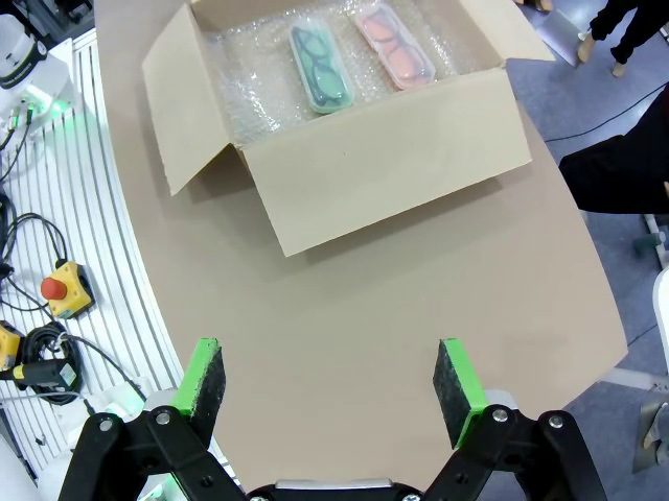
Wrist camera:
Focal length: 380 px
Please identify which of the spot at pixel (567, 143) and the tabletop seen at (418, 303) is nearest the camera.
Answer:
the tabletop seen at (418, 303)
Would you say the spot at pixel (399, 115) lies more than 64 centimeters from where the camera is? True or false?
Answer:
false
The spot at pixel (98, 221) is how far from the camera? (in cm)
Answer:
approx. 61.7 centimeters
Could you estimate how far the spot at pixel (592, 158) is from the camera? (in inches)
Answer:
approx. 37.4 inches
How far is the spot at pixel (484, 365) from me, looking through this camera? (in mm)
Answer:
approx. 455 millimeters
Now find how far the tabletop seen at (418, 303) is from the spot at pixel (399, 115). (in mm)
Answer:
approx. 228 millimeters
